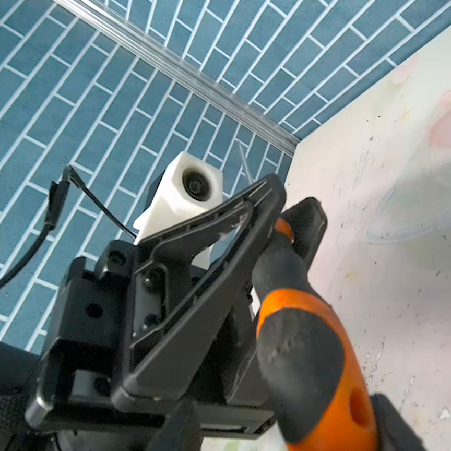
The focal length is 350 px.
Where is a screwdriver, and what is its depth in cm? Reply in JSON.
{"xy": [319, 398], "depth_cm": 7.9}
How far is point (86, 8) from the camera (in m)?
0.682
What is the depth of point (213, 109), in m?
0.789
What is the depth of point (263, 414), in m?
0.137
